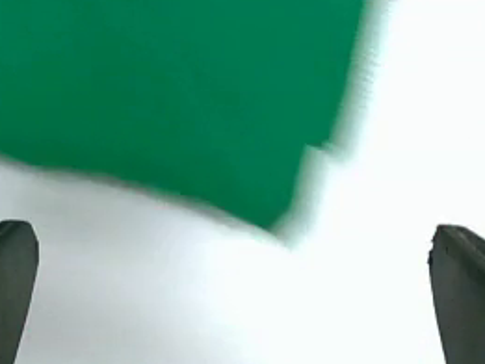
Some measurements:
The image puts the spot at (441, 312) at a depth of 14 centimeters.
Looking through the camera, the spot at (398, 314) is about 37 centimeters away.
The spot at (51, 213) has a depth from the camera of 33 centimeters.
